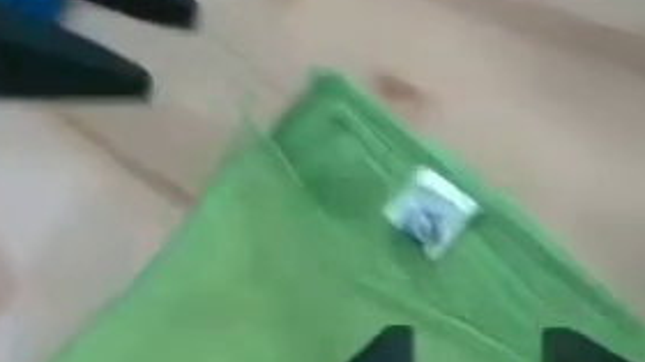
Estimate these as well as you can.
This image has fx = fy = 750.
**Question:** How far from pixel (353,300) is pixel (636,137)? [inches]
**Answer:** Around 3.7 in.

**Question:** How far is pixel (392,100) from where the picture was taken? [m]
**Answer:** Around 0.249 m.

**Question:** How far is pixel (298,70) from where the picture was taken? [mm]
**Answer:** Around 277 mm.

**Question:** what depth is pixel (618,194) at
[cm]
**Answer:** Around 19.4 cm.

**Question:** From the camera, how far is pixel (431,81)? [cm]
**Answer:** Around 24.5 cm.

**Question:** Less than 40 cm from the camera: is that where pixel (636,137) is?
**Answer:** Yes.

